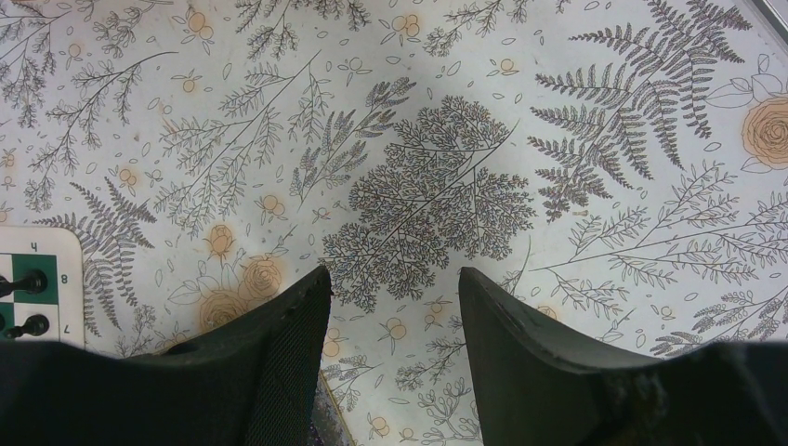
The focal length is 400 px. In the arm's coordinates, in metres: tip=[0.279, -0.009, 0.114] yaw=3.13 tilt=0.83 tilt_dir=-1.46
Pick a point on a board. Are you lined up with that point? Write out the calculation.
Board: at (36, 248)
Going straight down, the gripper lands at: (420, 246)
Error right in the image ≈ -0.283 m
Error up in the image ≈ -0.002 m
Image right, in the arm's axes = (cos(yaw), sin(yaw)) = (cos(3.13), sin(3.13)) = (-1.000, 0.012)
Image up, in the arm's axes = (-sin(yaw), cos(yaw)) = (-0.012, -1.000)
Move = error right × image right + error up × image up = -0.283 × (-1.000, 0.012) + (-0.002) × (-0.012, -1.000) = (0.283, -0.001) m
New position = tip + move = (0.279, -0.009) + (0.283, -0.001) = (0.562, -0.010) m
Length of the move = √(0.283² + (-0.001)²) = 0.283 m
Lined up (within 0.02 m)? 0.283 ≥ 0.02, so no
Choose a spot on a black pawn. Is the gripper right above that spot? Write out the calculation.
Black pawn: at (36, 324)
Going straight down, the gripper lands at: (420, 246)
Error right in the image ≈ -0.282 m
Error up in the image ≈ -0.058 m
Image right, in the arm's axes = (cos(yaw), sin(yaw)) = (cos(3.13), sin(3.13)) = (-1.000, 0.012)
Image up, in the arm's axes = (-sin(yaw), cos(yaw)) = (-0.012, -1.000)
Move = error right × image right + error up × image up = -0.282 × (-1.000, 0.012) + (-0.058) × (-0.012, -1.000) = (0.283, 0.055) m
New position = tip + move = (0.279, -0.009) + (0.283, 0.055) = (0.562, 0.046) m
Length of the move = √(0.283² + 0.055²) = 0.288 m
Lined up (within 0.02 m)? 0.288 ≥ 0.02, so no
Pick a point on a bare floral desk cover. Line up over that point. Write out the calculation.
Bare floral desk cover: at (392, 139)
Going straight down, the gripper lands at: (420, 246)
Error right in the image ≈ -0.017 m
Error up in the image ≈ 0.070 m
Image right, in the arm's axes = (cos(yaw), sin(yaw)) = (cos(3.13), sin(3.13)) = (-1.000, 0.012)
Image up, in the arm's axes = (-sin(yaw), cos(yaw)) = (-0.012, -1.000)
Move = error right × image right + error up × image up = -0.017 × (-1.000, 0.012) + 0.070 × (-0.012, -1.000) = (0.016, -0.070) m
New position = tip + move = (0.279, -0.009) + (0.016, -0.070) = (0.295, -0.079) m
Length of the move = √(0.016² + (-0.070)²) = 0.072 m
Lined up before the move (within 0.02 m)? 0.072 ≥ 0.02, so no
